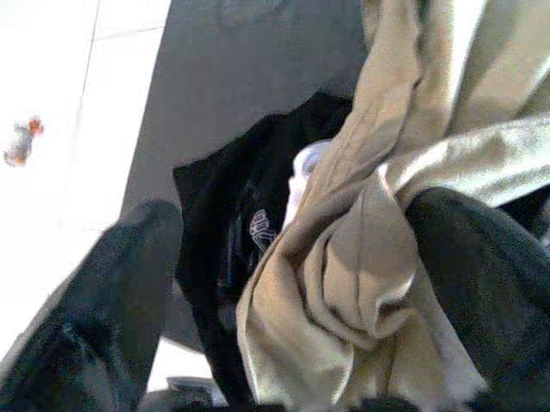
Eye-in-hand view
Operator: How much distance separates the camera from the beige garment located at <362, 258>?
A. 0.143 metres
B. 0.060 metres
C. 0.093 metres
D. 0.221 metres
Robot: C
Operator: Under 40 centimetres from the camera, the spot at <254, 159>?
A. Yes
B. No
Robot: A
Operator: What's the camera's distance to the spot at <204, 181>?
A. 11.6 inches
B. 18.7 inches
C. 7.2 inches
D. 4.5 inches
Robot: A
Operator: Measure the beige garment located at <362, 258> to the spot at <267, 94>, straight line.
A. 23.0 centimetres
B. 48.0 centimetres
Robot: A
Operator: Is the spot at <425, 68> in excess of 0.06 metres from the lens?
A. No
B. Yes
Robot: B
